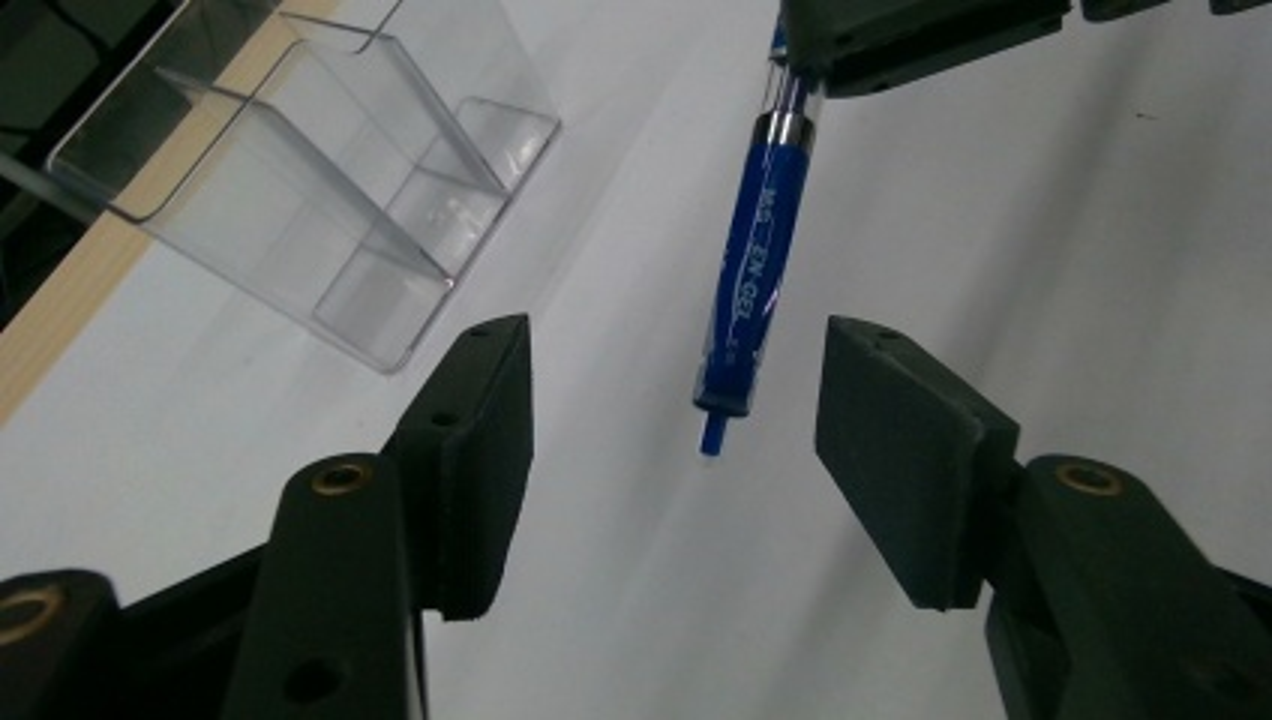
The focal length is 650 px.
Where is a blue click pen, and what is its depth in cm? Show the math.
Pixel: (760, 232)
Edge pixels: (710, 455), (797, 72)
Apparent size = √((797 - 710)² + (455 - 72)²) = 393 px
Real size ≈ 7.3 cm
Distance from the camera = focal length · real size / apparent size = 650 · 7.3 / 393 = 12.1 cm
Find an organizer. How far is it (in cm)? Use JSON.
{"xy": [316, 139], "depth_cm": 18.3}
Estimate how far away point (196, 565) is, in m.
0.24
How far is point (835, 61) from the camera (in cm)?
11.5
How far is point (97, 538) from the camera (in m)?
0.26
